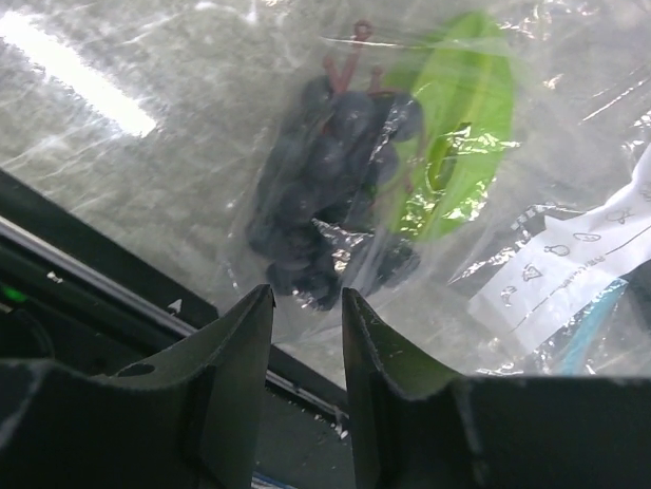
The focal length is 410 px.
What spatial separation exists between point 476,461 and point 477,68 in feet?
0.704

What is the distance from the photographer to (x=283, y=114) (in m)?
0.190

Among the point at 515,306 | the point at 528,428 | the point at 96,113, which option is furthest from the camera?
the point at 515,306

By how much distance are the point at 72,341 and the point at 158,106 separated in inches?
4.86

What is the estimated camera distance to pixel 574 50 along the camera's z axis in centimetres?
21.0

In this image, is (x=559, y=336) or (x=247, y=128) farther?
(x=559, y=336)

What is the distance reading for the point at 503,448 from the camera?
0.099ft

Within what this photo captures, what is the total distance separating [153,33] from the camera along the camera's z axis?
0.165 m

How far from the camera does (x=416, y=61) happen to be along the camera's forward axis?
197mm

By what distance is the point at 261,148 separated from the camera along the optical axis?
0.636 ft

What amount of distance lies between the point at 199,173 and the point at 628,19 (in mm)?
229

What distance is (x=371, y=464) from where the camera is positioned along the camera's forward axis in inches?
2.86

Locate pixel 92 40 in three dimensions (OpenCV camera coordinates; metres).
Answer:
(-0.092, -0.080, 0.161)

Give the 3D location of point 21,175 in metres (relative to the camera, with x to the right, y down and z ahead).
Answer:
(-0.131, -0.029, 0.175)

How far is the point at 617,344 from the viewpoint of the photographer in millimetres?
323

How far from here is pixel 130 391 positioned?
44 mm

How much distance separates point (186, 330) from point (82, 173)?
0.317ft

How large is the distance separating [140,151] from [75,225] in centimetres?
4.8

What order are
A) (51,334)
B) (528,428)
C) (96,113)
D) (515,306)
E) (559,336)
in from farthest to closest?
(559,336)
(515,306)
(51,334)
(96,113)
(528,428)

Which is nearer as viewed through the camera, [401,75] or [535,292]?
[401,75]

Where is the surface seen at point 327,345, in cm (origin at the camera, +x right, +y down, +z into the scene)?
(0.1, 6.2, 25.3)

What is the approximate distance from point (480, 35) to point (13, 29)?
0.646ft

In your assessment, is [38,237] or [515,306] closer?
[38,237]
